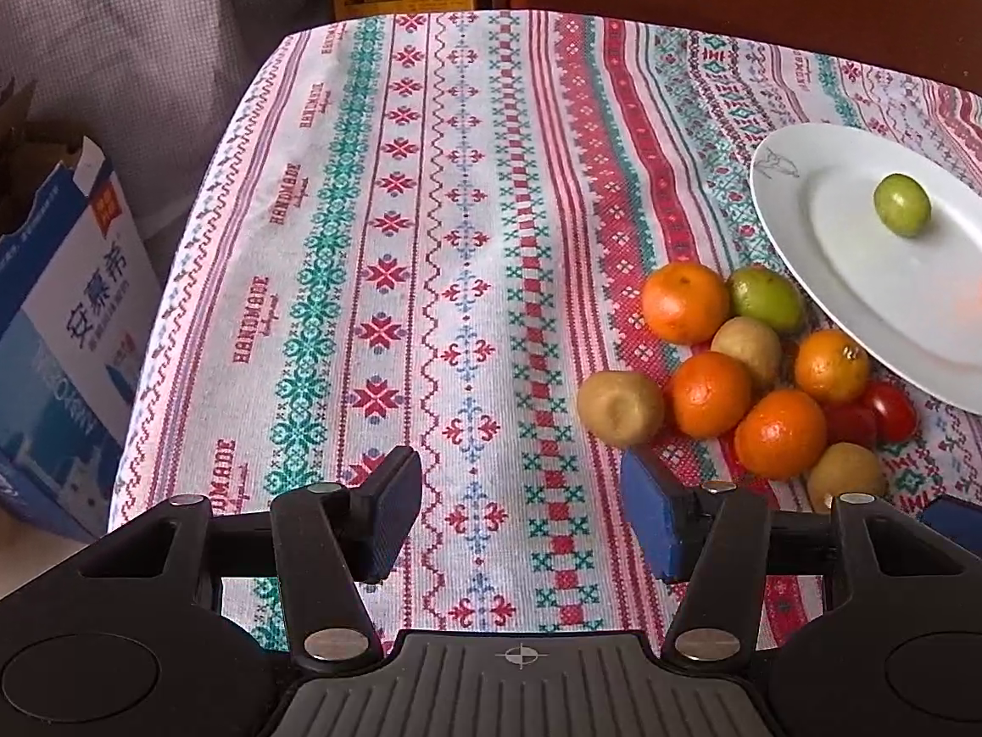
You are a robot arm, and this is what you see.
Looking at the gripper camera image, is the orange located at (684, 298) narrower than 0.021 m? (yes/no) -> no
To bring the patterned cloth located at (435, 214) to the green fruit located at (901, 202), should the robot move it toward the left or the right side of the image? -> right
Which horizontal direction in the frame leads the white plate located at (911, 298) to the patterned cloth located at (435, 214)? -> left
